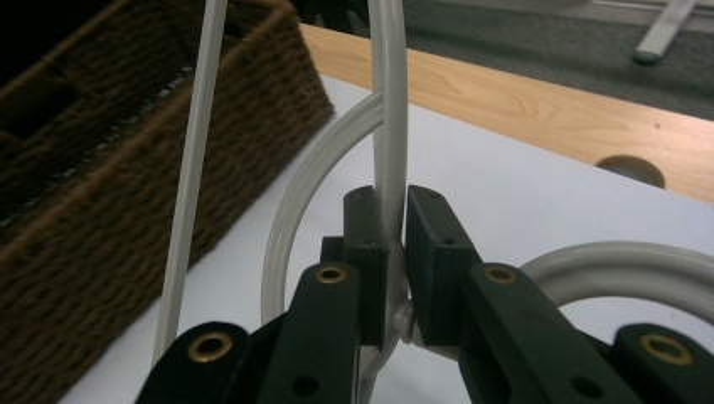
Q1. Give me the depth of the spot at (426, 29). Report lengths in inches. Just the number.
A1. 59.0

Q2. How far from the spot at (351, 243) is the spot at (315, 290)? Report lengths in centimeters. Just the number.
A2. 1.5

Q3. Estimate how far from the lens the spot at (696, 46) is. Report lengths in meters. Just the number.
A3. 1.131

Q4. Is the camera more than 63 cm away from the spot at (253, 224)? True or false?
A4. false

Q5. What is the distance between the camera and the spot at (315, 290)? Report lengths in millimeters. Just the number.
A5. 68

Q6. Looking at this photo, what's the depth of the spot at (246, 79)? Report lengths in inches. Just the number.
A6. 11.5

